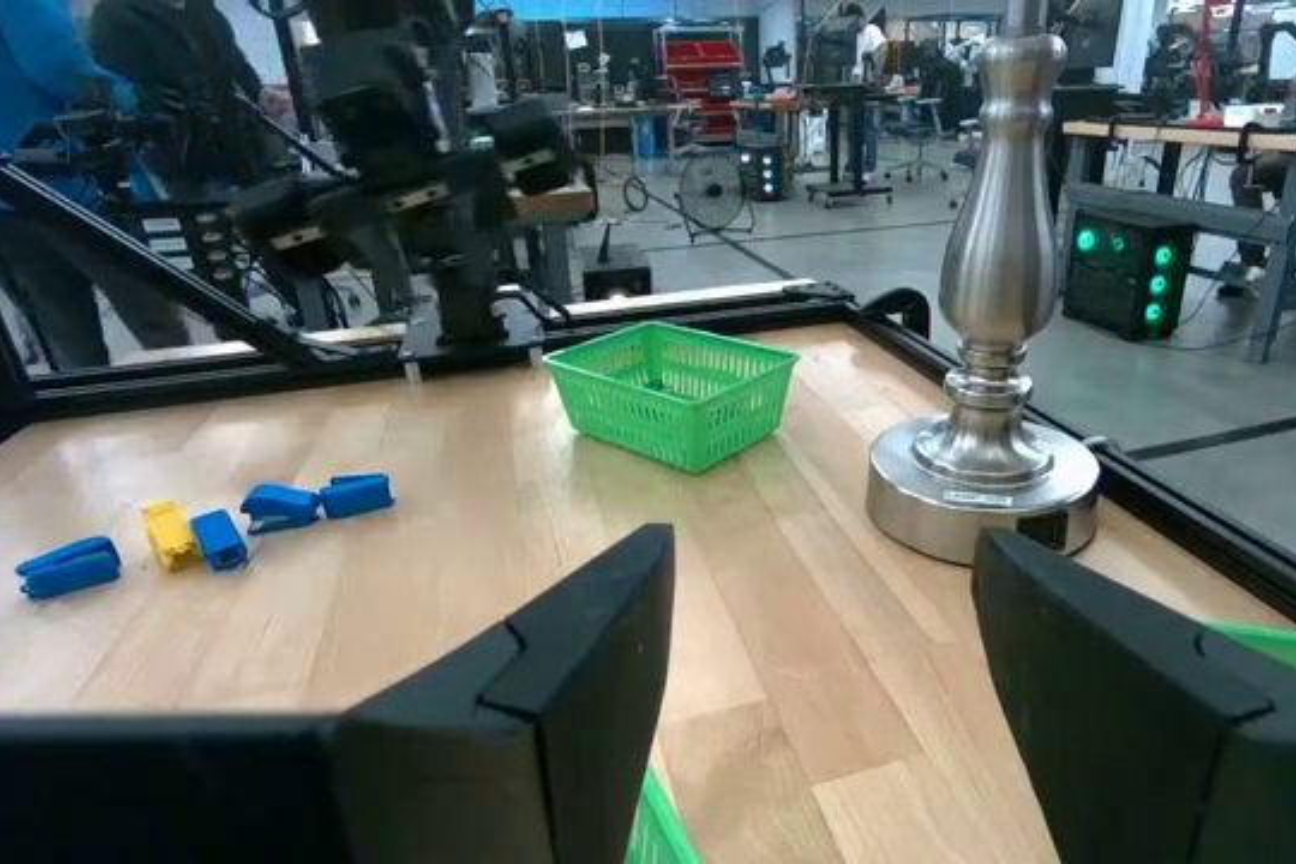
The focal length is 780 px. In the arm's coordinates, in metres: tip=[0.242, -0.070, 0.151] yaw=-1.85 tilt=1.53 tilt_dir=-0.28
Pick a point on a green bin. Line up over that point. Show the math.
Green bin: pixel (670, 418)
Where the gripper would land: below the picture
Gap right in the picture ~ -0.073 m
Gap up in the picture ~ 0.360 m
Picture right, in the arm's axes = (cos(yaw), sin(yaw)) = (cos(-1.85), sin(-1.85)) = (-0.276, -0.961)
Picture up, in the arm's axes = (-sin(yaw), cos(yaw)) = (0.961, -0.276)
Move = gap right * picture right + gap up * picture up = -0.073 * (-0.276, -0.961) + 0.360 * (0.961, -0.276) = (0.366, -0.029) m
New position = tip + move = (0.242, -0.070) + (0.366, -0.029) = (0.608, -0.099) m
Distance to move = sqrt(0.366**2 + (-0.029)**2) = 0.367 m
Lined up before the move (within 0.02 m)? 0.367 >= 0.02, so no
